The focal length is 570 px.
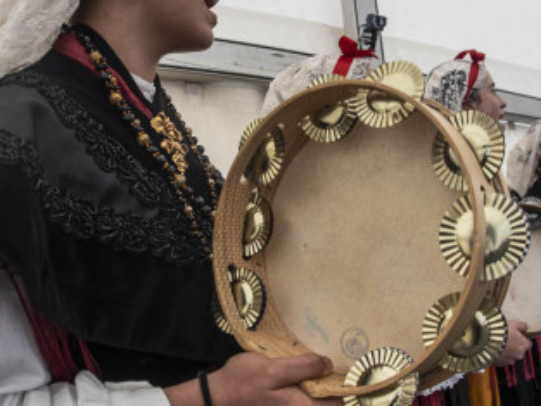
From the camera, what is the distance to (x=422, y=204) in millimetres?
815

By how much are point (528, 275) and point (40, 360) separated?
161 cm

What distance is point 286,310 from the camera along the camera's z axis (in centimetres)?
89

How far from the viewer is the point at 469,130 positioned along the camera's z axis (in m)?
0.75

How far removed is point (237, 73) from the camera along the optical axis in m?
2.51

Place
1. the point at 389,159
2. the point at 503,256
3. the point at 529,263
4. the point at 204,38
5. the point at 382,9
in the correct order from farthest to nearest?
1. the point at 382,9
2. the point at 529,263
3. the point at 204,38
4. the point at 389,159
5. the point at 503,256

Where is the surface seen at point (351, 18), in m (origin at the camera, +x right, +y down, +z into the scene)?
(0.44, -1.02, 3.18)

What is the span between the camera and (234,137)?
2.58m

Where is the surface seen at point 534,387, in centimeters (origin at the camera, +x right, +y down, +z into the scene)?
(99, 70, 226)

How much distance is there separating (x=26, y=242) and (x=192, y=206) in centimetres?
34

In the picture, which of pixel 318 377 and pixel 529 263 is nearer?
pixel 318 377

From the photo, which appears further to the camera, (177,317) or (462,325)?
(177,317)

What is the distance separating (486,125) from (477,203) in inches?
5.1

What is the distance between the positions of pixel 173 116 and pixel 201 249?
376 mm

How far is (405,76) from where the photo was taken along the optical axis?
747 mm

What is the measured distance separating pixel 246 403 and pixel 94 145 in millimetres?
435

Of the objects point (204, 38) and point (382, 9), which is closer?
point (204, 38)

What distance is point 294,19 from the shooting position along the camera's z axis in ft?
9.61

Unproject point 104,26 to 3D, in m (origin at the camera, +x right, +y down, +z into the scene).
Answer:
(-0.31, -0.33, 1.05)

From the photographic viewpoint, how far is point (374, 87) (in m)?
0.75

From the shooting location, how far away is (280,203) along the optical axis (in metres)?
0.92

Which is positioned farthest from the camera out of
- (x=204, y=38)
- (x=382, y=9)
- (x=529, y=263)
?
(x=382, y=9)

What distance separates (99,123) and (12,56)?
0.56ft
